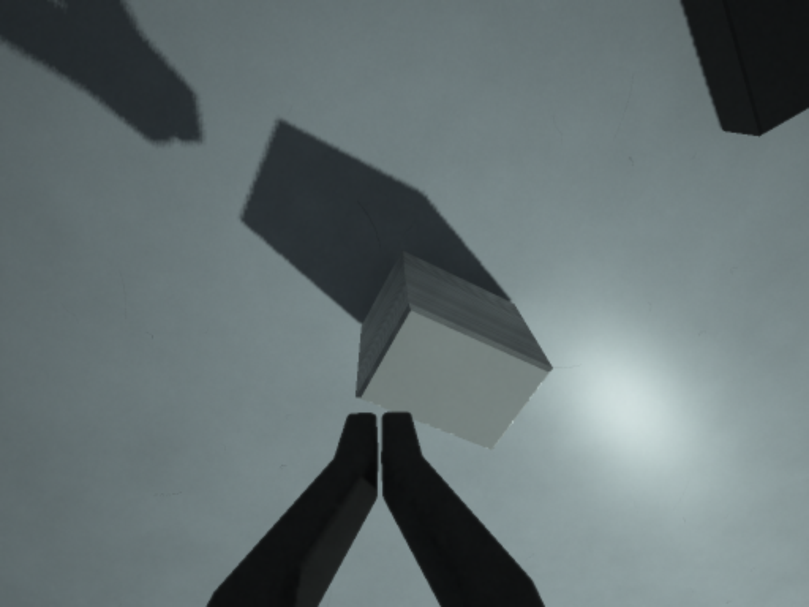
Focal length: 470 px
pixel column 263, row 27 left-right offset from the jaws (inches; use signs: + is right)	-1.5
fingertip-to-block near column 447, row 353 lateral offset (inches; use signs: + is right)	+0.9
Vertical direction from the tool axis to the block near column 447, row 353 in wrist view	up
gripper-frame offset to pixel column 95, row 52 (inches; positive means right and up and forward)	(-3.7, +3.9, +3.1)
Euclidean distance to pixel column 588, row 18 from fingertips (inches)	6.1
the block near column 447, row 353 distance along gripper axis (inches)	1.1
